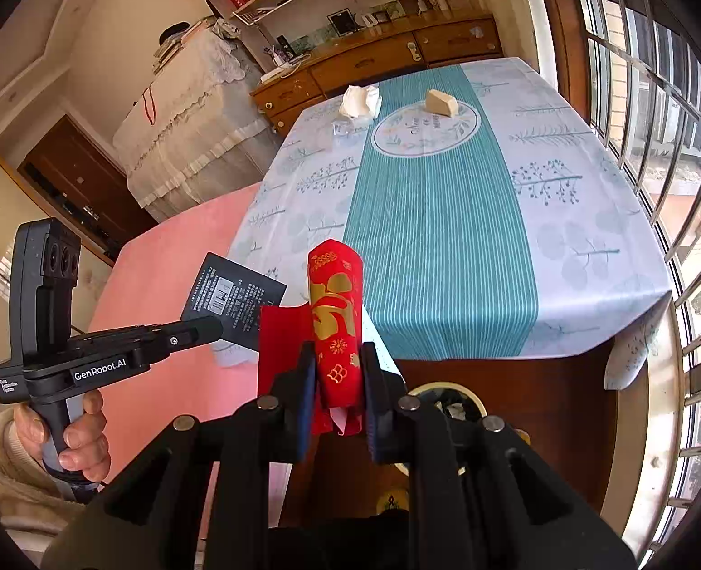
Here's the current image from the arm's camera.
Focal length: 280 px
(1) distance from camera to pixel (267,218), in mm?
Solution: 479mm, roughly.
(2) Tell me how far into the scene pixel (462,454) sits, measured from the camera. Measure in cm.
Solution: Approximately 6.7cm.
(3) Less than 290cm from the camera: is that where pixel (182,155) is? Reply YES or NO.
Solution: YES
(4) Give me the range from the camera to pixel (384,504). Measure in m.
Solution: The depth is 0.641m.
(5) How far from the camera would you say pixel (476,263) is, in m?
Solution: Looks like 0.269m.
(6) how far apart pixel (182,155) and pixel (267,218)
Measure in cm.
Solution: I get 144.4cm.
